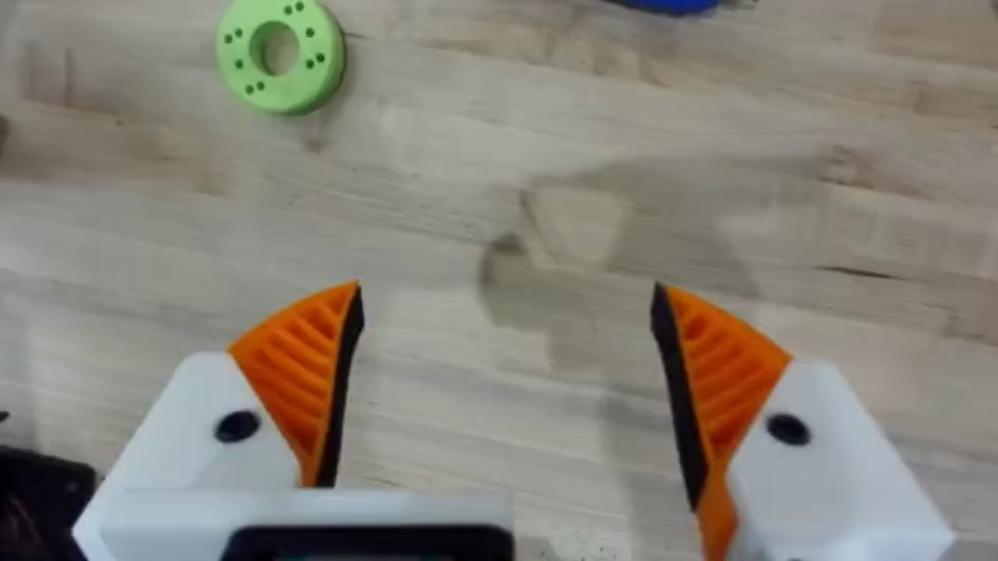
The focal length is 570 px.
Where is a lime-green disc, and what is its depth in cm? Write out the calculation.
Position in the image: (289, 94)
Edge pixels: (217, 56), (345, 56)
Span in the image = 345 − 217 = 128 px
Physical span ≈ 9.2 cm
Distance = focal length × physical span / span in the image = 570 × 9.2 / 128 = 41.0 cm
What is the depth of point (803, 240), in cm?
41.1
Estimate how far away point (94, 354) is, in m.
0.47
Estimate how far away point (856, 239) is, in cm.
40.8
